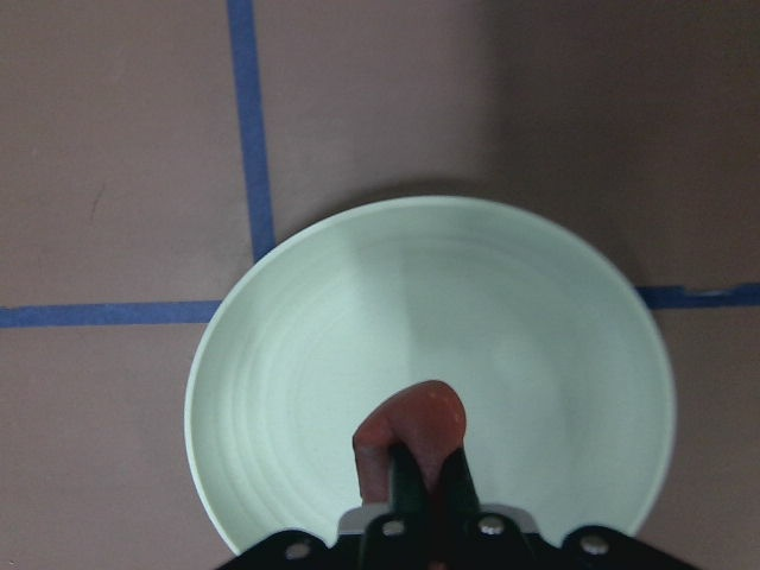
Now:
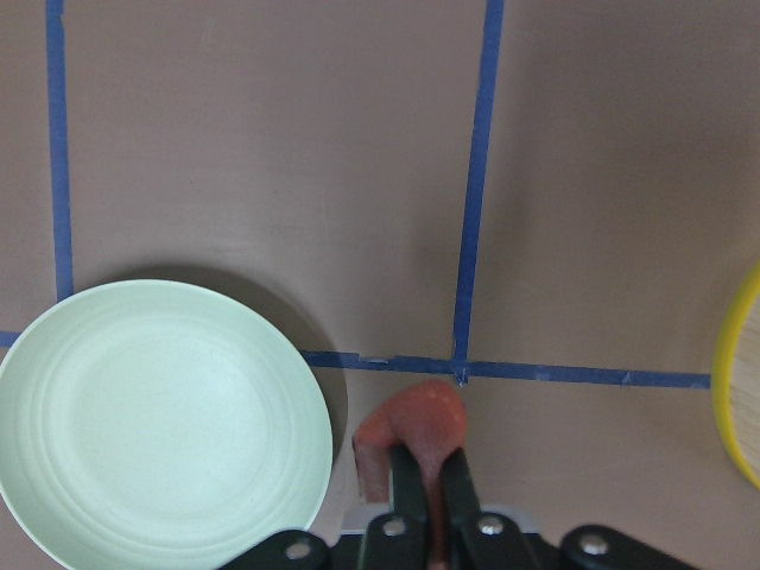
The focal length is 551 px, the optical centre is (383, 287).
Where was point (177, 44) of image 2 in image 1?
out of view
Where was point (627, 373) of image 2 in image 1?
out of view
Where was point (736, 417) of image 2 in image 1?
out of view
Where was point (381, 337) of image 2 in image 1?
[722, 258]
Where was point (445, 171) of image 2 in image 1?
out of view
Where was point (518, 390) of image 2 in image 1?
out of view
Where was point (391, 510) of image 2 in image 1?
on the gripper
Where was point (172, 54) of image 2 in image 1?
out of view
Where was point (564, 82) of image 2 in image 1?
out of view
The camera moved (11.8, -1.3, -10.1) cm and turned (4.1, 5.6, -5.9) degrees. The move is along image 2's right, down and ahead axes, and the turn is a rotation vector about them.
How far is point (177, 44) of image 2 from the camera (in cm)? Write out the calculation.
Same point in image 1: out of view, so can't triangulate
Depth by eye ≈ 30.6 cm
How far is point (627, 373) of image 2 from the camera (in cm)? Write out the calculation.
Same point in image 1: out of view, so can't triangulate
Depth by eye ≈ 34.8 cm
